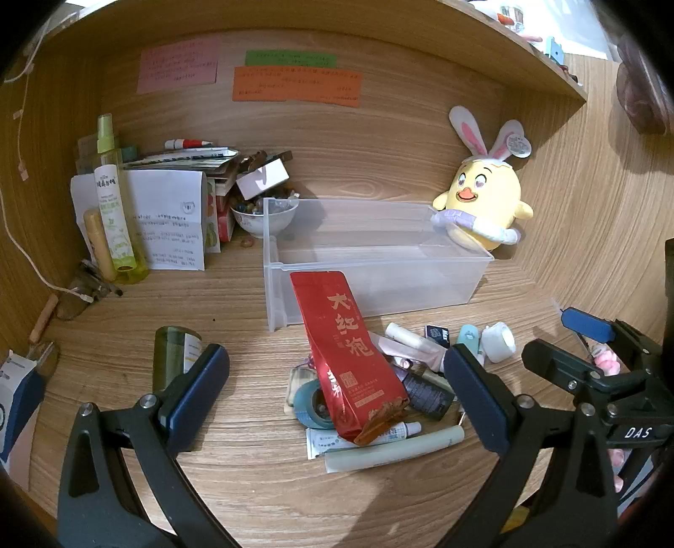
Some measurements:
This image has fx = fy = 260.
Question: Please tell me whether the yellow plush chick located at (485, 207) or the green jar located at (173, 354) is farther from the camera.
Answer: the yellow plush chick

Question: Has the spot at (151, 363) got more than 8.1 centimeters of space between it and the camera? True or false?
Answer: true

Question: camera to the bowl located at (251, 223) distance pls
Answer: 35.2 centimeters

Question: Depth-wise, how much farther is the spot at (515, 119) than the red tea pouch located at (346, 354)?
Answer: 18.9 centimeters

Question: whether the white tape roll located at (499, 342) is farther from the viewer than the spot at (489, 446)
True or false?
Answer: true

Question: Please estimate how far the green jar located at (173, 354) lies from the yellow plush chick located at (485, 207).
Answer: 45.7 centimeters

